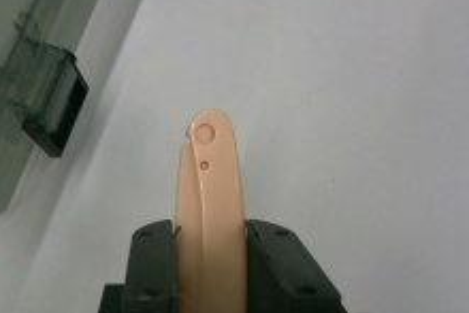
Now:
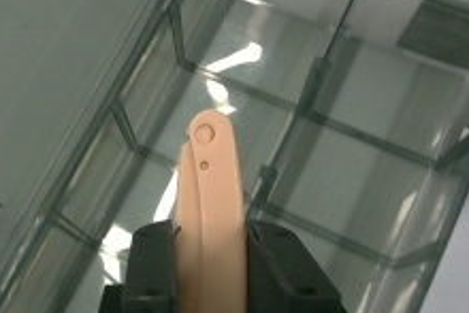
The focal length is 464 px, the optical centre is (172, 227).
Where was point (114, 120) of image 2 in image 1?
out of view
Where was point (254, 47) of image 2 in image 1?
out of view
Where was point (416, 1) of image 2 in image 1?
out of view
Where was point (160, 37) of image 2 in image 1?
out of view
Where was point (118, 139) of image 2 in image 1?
out of view
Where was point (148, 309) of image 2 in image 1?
on the gripper
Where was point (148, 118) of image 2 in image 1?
out of view
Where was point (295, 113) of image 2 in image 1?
out of view
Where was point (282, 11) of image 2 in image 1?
out of view
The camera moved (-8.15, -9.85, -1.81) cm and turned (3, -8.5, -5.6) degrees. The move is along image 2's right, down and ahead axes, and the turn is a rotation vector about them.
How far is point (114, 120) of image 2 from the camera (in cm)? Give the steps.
Match in image 1: out of view, so can't triangulate
Estimated depth: about 18.5 cm
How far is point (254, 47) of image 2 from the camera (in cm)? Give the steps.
Match in image 1: out of view, so can't triangulate
Estimated depth: about 22.0 cm
